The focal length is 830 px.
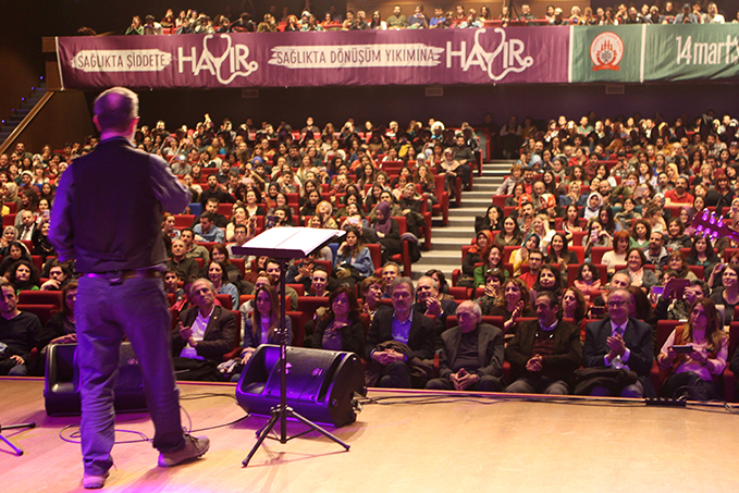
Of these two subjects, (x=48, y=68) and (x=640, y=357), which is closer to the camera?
(x=640, y=357)

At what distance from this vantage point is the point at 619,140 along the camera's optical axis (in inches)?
512

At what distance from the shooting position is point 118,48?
14.8 meters

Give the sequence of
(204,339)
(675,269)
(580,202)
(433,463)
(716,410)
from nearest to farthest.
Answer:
(433,463)
(716,410)
(204,339)
(675,269)
(580,202)

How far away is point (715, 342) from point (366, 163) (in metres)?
6.84

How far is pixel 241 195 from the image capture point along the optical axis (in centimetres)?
1024

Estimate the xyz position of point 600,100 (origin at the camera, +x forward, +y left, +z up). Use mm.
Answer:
(15525, -4396, 2779)

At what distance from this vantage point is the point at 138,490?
3155 millimetres

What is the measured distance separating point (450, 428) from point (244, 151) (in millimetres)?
9885

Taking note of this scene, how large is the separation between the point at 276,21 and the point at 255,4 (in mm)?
1397

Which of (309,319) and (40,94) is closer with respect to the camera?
(309,319)

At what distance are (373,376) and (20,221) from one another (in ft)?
20.7

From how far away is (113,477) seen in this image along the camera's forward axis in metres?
3.29

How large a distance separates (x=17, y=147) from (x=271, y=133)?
4596 mm

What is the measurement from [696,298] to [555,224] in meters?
3.26

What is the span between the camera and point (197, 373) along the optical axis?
516 centimetres

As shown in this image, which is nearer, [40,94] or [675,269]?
[675,269]

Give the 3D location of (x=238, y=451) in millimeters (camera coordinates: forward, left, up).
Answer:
(3607, 553, -869)

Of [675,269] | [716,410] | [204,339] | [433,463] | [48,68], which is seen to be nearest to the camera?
[433,463]

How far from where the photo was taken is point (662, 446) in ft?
11.7

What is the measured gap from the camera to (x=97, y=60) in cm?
1490

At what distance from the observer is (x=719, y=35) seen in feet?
40.8

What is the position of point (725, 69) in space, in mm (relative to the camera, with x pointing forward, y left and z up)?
(12489, -5507, 2745)
